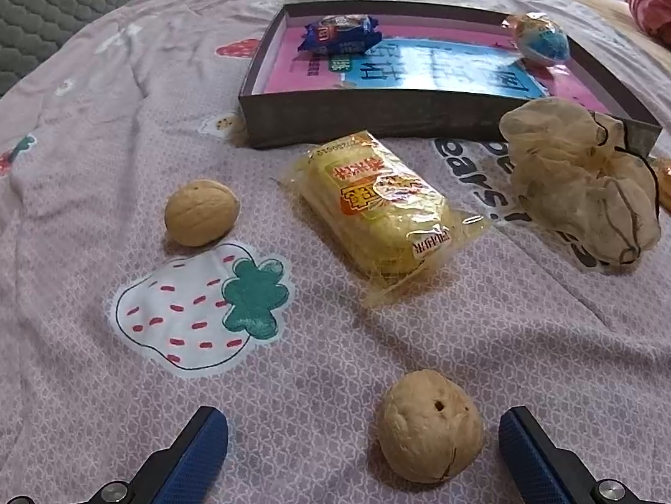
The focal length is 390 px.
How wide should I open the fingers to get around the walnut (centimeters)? 3cm
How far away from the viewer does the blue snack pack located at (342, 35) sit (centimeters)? 27cm
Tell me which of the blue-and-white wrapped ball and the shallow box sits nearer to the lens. the shallow box
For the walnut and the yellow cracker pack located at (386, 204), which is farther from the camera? the yellow cracker pack
